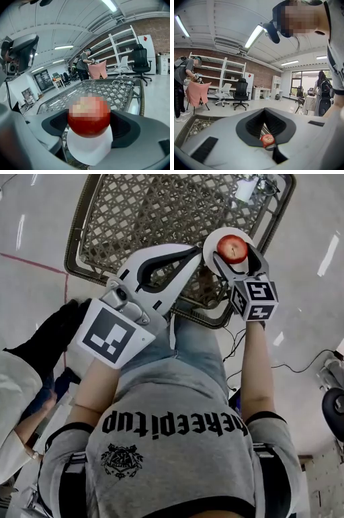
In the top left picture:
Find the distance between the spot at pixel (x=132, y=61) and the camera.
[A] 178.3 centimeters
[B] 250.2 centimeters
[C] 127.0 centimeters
[C]
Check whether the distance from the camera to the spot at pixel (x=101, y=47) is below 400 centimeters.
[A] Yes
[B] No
[A]
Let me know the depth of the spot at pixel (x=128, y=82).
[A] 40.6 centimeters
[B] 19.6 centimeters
[B]
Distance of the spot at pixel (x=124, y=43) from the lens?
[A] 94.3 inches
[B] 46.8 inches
[B]
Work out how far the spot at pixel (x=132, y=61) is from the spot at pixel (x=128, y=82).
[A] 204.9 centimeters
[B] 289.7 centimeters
[A]
